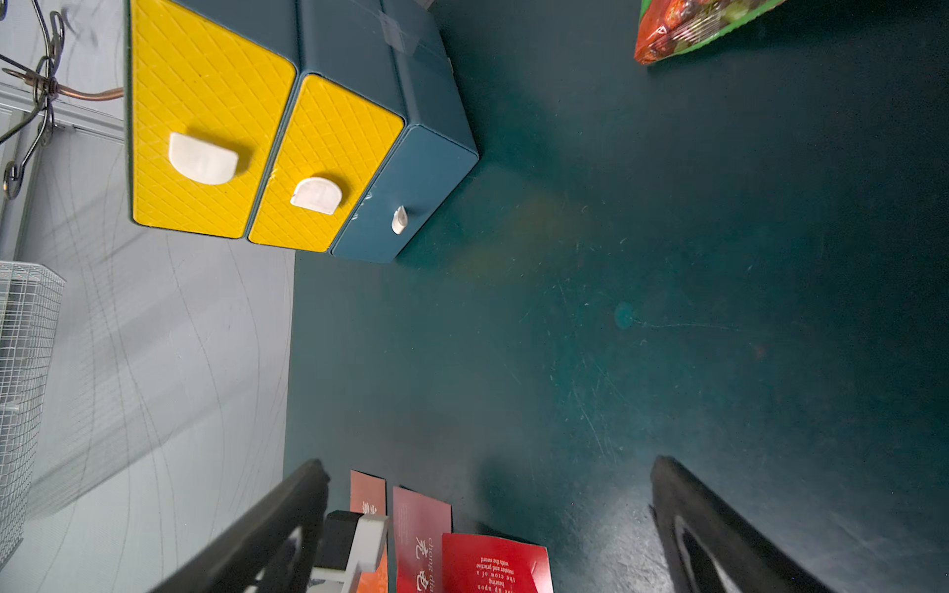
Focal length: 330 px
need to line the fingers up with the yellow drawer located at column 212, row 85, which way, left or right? Left.
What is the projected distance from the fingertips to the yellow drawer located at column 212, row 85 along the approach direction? Close to 15.3cm.
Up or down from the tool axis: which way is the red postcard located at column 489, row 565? You'd move down.
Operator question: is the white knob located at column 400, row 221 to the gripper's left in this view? Yes.
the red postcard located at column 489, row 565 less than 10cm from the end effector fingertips No.
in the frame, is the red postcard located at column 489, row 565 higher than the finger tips No.
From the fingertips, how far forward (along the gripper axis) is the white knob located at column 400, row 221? It's 25.1cm.
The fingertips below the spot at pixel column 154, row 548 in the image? No.
